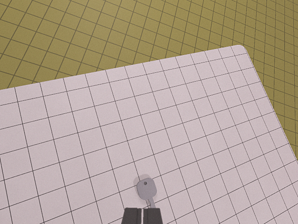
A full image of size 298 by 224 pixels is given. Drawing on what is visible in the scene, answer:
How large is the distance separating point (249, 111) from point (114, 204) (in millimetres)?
249

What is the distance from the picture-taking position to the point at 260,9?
386 mm

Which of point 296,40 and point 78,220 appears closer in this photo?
point 78,220

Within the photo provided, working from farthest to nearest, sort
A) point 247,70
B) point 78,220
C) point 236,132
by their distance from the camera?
1. point 247,70
2. point 236,132
3. point 78,220

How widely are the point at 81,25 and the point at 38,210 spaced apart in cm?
24.5

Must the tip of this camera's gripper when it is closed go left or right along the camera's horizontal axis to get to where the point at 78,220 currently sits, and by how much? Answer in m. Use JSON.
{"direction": "left", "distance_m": 0.076}

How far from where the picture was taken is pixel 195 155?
0.270 m

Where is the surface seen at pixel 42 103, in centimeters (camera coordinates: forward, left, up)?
(23.8, 13.2, 1.1)

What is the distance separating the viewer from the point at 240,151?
0.952 feet

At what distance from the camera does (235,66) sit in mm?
331

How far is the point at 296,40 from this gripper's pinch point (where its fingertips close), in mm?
461

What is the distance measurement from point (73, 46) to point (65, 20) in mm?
44

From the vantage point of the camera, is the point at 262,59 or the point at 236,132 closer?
the point at 236,132

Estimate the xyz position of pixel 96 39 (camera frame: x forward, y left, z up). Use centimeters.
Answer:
(27.9, 7.6, 10.5)

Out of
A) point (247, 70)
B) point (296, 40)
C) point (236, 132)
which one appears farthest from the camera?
point (296, 40)

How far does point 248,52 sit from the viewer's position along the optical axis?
1.139 feet

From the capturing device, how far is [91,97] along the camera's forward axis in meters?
0.255

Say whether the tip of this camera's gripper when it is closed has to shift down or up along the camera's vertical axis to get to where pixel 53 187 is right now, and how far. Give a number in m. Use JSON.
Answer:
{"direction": "down", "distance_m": 0.024}

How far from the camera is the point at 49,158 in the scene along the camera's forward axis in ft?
0.735

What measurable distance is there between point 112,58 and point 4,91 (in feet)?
0.457

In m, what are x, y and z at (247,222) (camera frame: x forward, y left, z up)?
(0.264, -0.136, -0.153)

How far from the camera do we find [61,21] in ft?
0.893

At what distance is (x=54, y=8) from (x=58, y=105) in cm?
14.5

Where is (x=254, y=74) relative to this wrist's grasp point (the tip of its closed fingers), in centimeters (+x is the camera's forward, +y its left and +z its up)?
(22.4, -19.1, 12.7)

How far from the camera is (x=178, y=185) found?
0.254 m

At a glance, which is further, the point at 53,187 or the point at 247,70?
the point at 247,70

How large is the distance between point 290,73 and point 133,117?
0.314 metres
